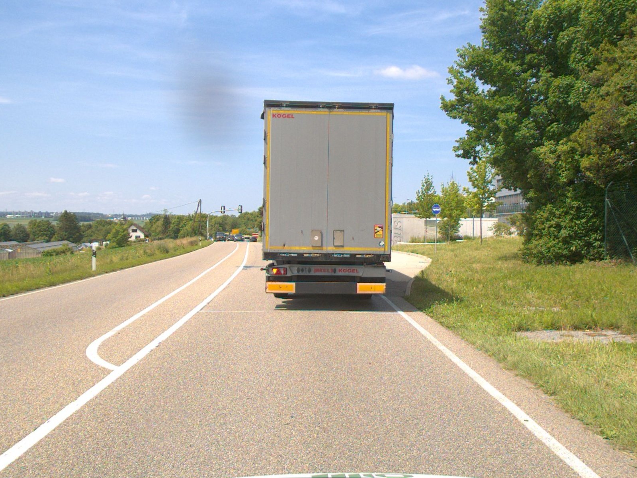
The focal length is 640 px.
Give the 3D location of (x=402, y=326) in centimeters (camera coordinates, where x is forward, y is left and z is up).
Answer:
(1060, -138, -138)

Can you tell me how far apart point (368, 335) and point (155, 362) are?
3400 millimetres

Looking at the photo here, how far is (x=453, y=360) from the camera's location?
7822 mm

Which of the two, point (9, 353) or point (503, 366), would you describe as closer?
point (503, 366)

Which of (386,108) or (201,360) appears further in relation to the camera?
(386,108)

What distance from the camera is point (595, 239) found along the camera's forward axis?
21607 millimetres

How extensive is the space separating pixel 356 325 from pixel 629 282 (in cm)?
823

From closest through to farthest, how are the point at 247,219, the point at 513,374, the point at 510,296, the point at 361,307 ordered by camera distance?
the point at 513,374, the point at 247,219, the point at 361,307, the point at 510,296

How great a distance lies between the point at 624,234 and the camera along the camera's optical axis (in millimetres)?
21602

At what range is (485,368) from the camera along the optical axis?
7373 millimetres

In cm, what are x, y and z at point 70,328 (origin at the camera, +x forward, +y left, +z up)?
(1032, 396, -136)

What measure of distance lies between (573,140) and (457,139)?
4994 mm

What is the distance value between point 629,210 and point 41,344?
764 inches

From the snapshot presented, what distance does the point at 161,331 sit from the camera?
32.3 ft

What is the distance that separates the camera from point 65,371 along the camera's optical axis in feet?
23.2

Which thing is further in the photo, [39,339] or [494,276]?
[494,276]

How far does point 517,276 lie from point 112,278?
13.5m

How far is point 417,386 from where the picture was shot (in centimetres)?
640

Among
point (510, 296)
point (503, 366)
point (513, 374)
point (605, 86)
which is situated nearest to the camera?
point (513, 374)

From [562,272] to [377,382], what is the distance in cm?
1382

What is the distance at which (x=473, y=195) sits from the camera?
40.5 m

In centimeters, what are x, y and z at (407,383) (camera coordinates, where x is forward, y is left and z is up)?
(648, -89, -139)

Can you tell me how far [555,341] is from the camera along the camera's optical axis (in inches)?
346
